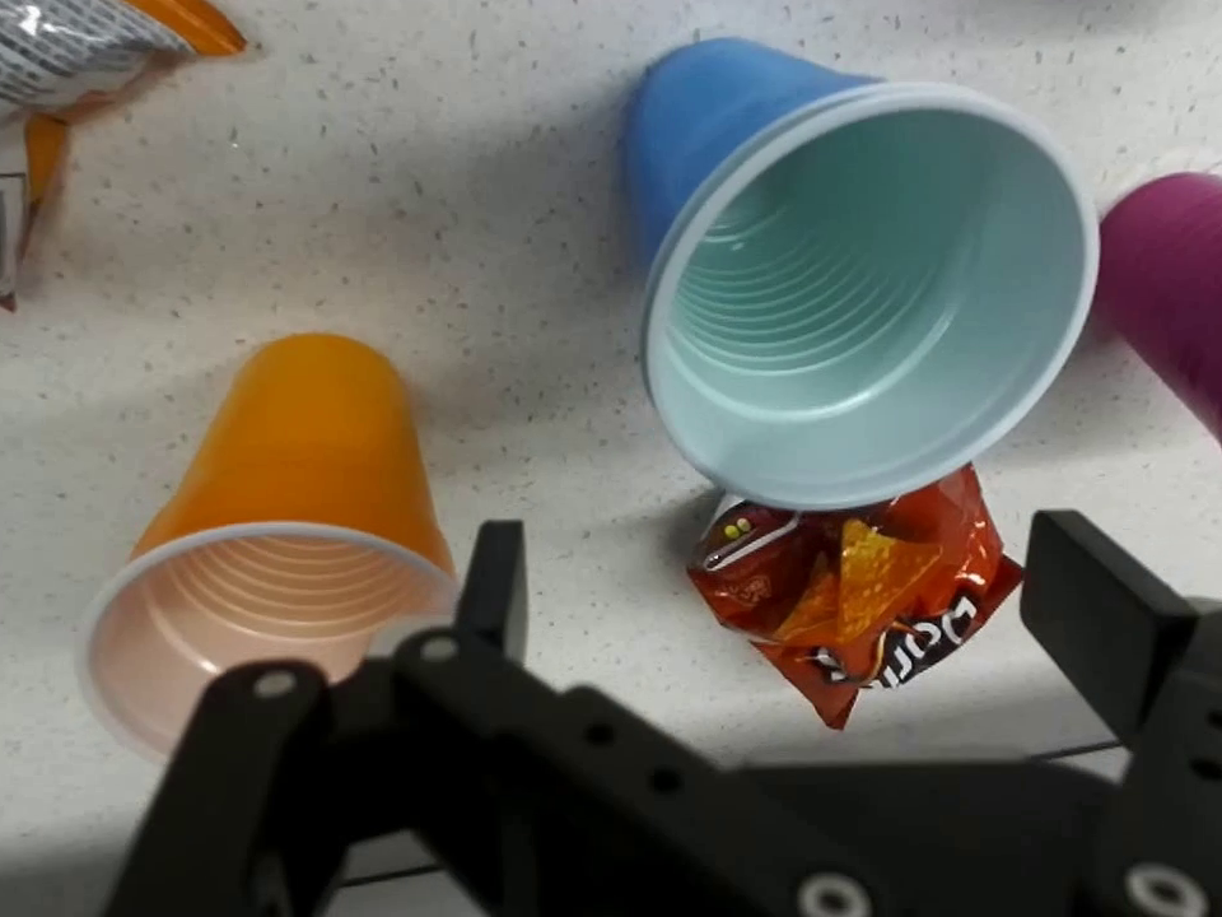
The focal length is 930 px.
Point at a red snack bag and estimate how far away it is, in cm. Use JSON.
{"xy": [862, 587], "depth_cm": 32.3}
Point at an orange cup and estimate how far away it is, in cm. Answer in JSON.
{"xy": [307, 504], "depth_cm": 19.7}
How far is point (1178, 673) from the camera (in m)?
0.100
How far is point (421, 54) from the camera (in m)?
0.255
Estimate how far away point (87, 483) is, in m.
0.318
